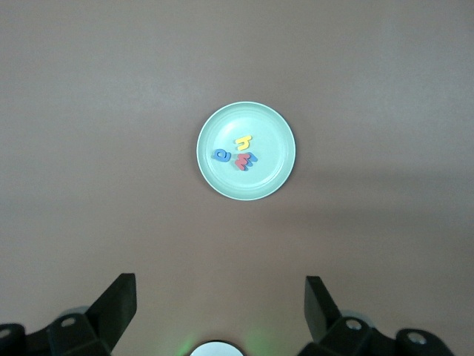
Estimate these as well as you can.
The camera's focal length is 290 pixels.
What does the green plate at 250,178 measure across (cm)? -> 19.9 cm
Please tell me the depth of the green plate at 250,178 as seen from the camera. Give it in cm. -> 61.1 cm
